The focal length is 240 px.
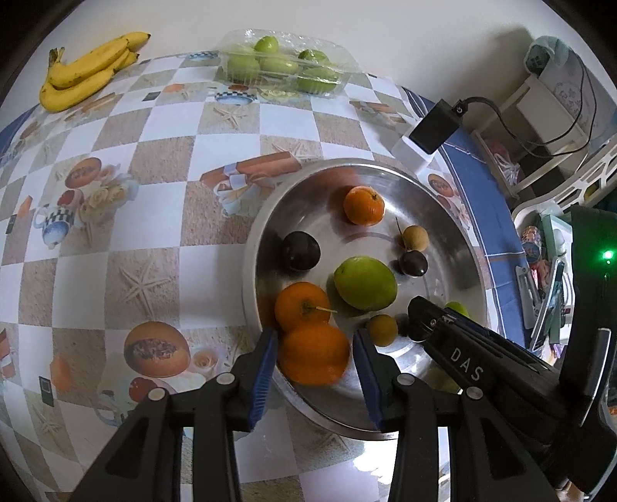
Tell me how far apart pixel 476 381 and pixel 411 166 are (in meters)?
0.28

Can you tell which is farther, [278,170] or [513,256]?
[513,256]

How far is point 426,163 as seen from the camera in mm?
254

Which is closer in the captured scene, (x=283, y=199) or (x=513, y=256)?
(x=283, y=199)

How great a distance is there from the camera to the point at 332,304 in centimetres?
18.4

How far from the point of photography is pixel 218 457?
0.141ft

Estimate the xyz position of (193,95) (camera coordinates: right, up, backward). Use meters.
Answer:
(-0.148, 0.218, -0.205)

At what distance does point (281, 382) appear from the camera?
0.412ft

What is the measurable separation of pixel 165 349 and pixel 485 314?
28.9 centimetres

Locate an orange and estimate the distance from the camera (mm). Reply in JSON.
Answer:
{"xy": [313, 353], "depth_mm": 109}

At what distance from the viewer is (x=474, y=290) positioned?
0.21 meters

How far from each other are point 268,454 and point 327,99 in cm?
40.5

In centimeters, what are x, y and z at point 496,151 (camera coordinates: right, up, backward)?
(48.2, 31.5, -42.2)

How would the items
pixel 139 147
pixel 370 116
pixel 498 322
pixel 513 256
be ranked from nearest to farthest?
pixel 139 147, pixel 498 322, pixel 370 116, pixel 513 256

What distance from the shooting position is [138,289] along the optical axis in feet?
0.46

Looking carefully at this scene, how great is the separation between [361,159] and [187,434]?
0.875 feet

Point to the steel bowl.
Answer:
[455, 217]

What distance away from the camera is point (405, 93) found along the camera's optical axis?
0.36 meters

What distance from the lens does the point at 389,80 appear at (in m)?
0.36
